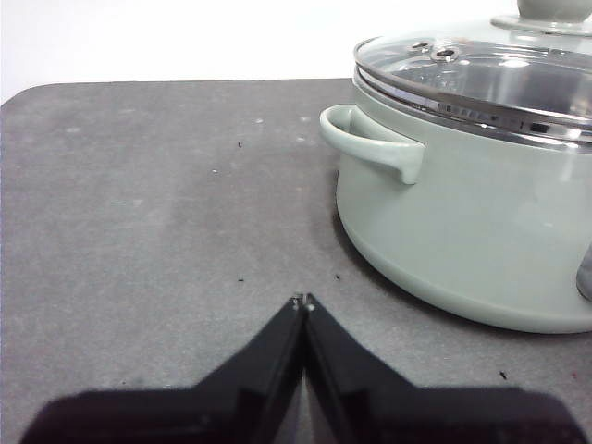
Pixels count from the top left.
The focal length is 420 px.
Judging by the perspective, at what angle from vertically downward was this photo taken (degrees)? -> 56°
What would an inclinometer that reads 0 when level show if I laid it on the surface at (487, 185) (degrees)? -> 87°
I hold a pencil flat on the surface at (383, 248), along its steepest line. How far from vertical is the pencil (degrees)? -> 0°
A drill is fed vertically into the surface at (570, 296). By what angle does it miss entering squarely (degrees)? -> 90°
